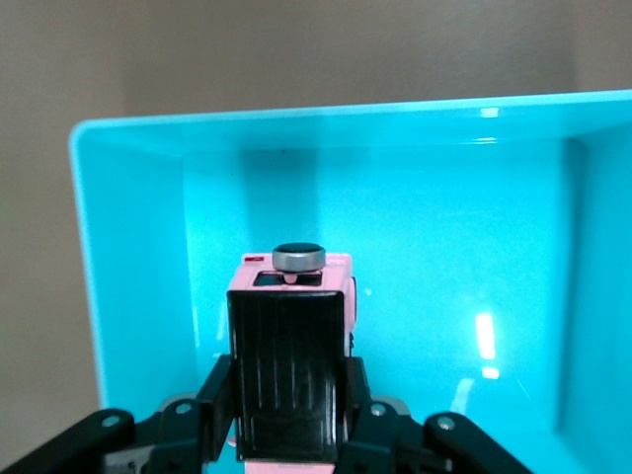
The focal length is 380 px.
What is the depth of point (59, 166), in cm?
32.4
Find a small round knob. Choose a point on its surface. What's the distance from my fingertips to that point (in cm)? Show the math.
Where the fingertips would meet: at (293, 377), depth ≈ 16.4 cm
Small round knob: at (297, 257), depth ≈ 15.2 cm
Forward = object depth − fingertip depth = 15.2 − 16.4 = -1.2 cm
Right of the fingertips ≈ 0.3 cm
Down from the fingertips ≈ -5.2 cm
Straight-line distance = √(forward² + right² + down²) = √((-1.2)² + 0.3² + (-5.2)²) = 5.3 cm
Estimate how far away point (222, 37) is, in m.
0.28
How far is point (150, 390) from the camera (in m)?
0.25
